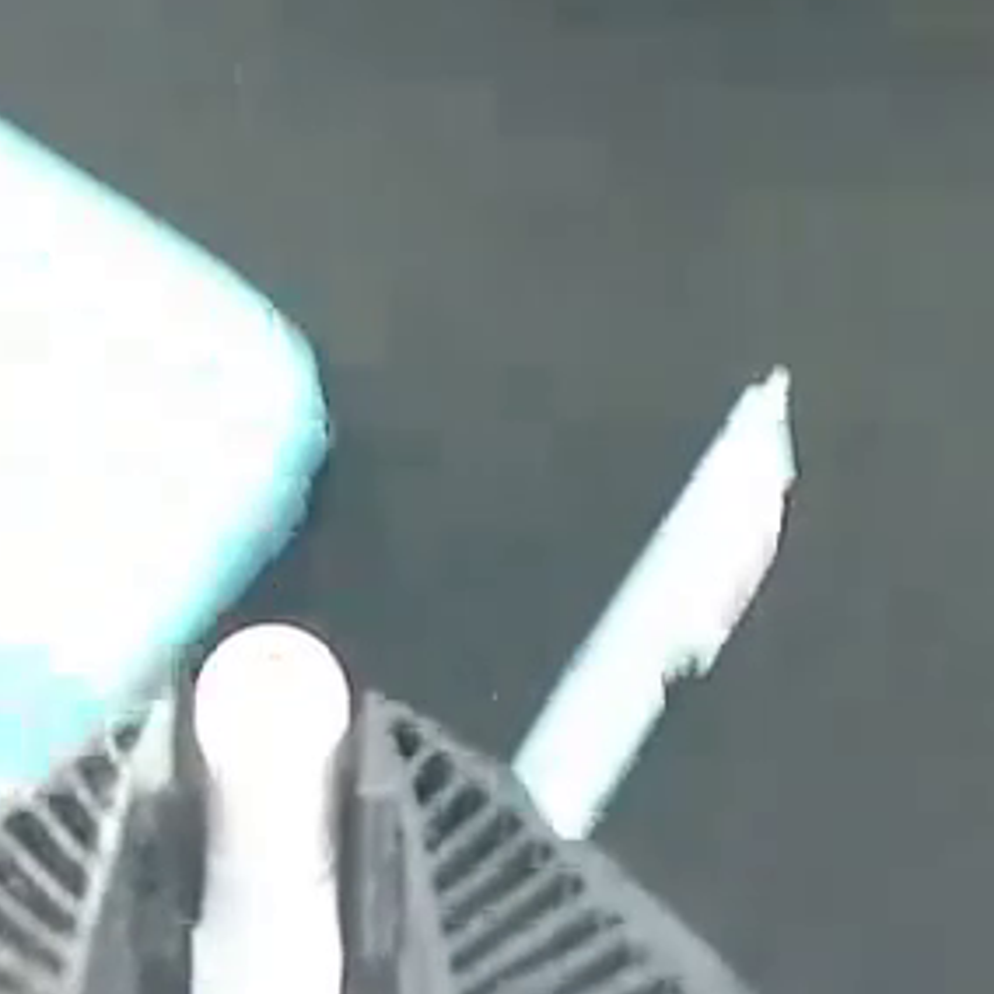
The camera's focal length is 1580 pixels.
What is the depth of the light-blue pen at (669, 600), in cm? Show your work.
Real size ≈ 2.7 cm
Endpoints: (626, 572), (726, 636)
Apparent size = √((726 − 626)² + (636 − 572)²) = 119 px
Depth = focal length × real size ÷ apparent size = 1580 × 2.7 ÷ 119 = 35.8 cm
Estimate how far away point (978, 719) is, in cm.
36.3
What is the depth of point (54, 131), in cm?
38.1
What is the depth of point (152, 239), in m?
0.369
